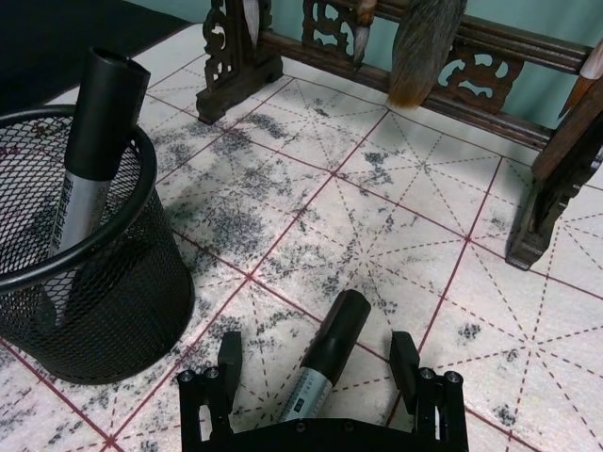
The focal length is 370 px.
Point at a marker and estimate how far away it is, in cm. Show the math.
Location: (327, 355)
Edges: (308, 351), (343, 369)
Span in the image = sqrt((343 - 308)**2 + (369 - 351)**2) = 39 px
Real span ~ 1.9 cm
Depth = focal length * real span / span in the image = 370 * 1.9 / 39 = 18.0 cm
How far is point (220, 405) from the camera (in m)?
0.124
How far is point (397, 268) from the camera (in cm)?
22.0
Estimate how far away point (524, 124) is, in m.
0.216
